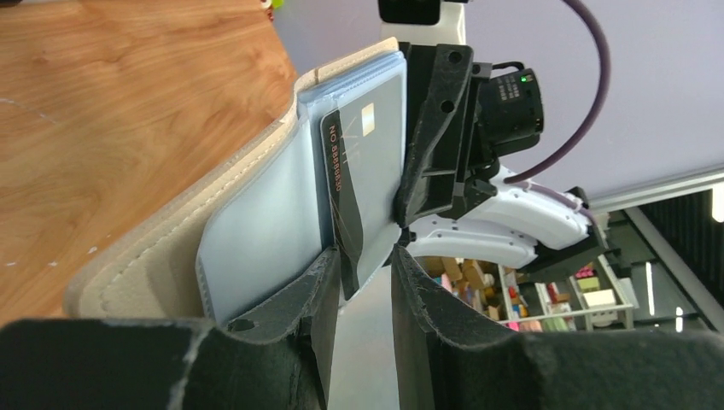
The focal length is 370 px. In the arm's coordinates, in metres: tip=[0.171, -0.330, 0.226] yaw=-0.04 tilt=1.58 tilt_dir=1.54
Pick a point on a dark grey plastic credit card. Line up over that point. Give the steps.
Dark grey plastic credit card: at (362, 179)
Going straight down, the gripper lands at: (55, 339)
Error right in the image: about -0.018 m (measured parallel to the ground, though from here the point appears right of the landing spot)
Error up in the image: about 0.021 m
Image right, in the arm's axes = (cos(yaw), sin(yaw)) = (cos(-0.04), sin(-0.04)) = (0.999, -0.040)
Image up, in the arm's axes = (-sin(yaw), cos(yaw)) = (0.040, 0.999)
Move = error right * image right + error up * image up = -0.018 * (0.999, -0.040) + 0.021 * (0.040, 0.999) = (-0.017, 0.022) m
Goal = tip + move = (0.171, -0.330) + (-0.017, 0.022) = (0.154, -0.308) m
Distance to move = sqrt((-0.017)^2 + 0.022^2) = 0.028 m
Lined up already (within 0.02 m)? 0.028 >= 0.02, so no
